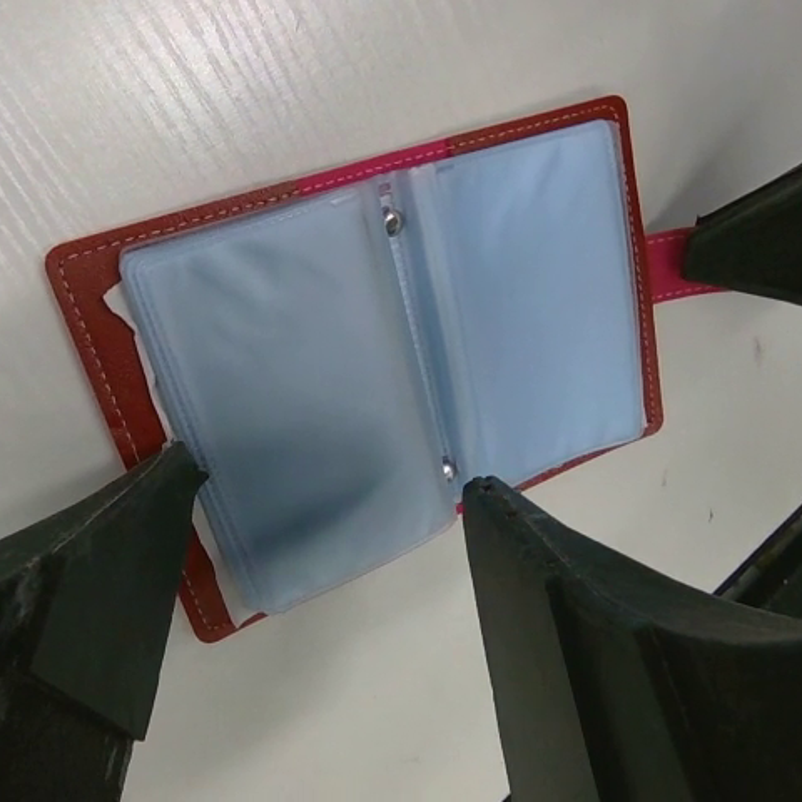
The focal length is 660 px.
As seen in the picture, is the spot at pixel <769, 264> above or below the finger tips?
In the picture, the spot at pixel <769, 264> is above the finger tips.
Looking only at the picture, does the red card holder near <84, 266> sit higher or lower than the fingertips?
In the picture, the red card holder near <84, 266> appears higher than the fingertips.
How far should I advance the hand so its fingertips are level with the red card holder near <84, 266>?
Along where the gripper points, the separation between its tips and the red card holder near <84, 266> is 3.0 cm.
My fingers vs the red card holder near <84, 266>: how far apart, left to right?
For the fingers to line up with the red card holder near <84, 266>, the hand should shift 5.0 cm left.
